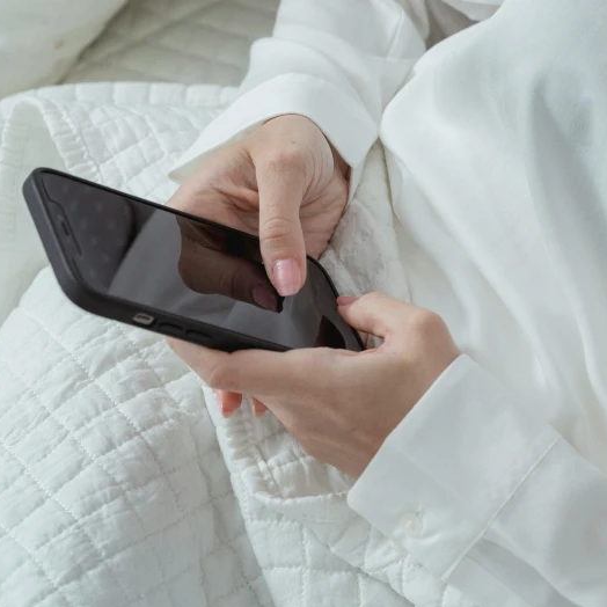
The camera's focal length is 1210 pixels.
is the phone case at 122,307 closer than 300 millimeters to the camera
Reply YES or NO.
NO

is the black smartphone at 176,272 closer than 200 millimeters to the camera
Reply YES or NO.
NO

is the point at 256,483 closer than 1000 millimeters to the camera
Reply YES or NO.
YES

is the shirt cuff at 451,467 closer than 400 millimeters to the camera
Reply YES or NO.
NO

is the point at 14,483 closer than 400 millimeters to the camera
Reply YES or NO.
NO

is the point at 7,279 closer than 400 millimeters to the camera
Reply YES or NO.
NO

